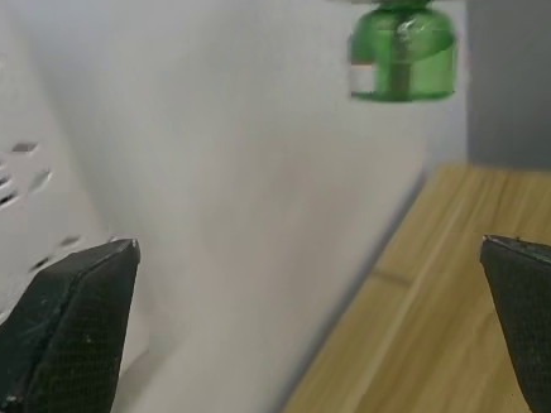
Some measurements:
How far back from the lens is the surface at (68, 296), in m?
0.071 metres
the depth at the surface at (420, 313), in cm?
46.8 centimetres
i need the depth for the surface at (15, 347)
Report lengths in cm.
6.3 centimetres
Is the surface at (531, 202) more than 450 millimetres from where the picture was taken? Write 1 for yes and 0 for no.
1
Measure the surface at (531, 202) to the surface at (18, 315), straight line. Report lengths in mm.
600 millimetres
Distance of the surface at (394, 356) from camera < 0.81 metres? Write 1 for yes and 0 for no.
1
